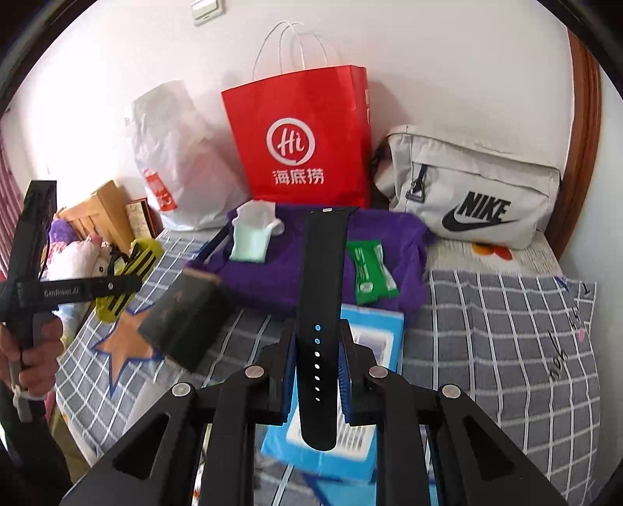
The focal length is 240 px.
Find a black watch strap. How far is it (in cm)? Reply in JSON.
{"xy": [321, 295], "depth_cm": 9.9}
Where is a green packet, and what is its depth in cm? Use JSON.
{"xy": [370, 273], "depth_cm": 31.9}
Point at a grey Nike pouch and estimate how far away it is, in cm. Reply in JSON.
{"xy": [471, 191], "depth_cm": 29.6}
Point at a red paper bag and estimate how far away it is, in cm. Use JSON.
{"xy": [303, 135], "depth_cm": 34.0}
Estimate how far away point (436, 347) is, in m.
0.238
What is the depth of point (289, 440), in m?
0.147
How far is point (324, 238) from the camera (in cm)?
10.2
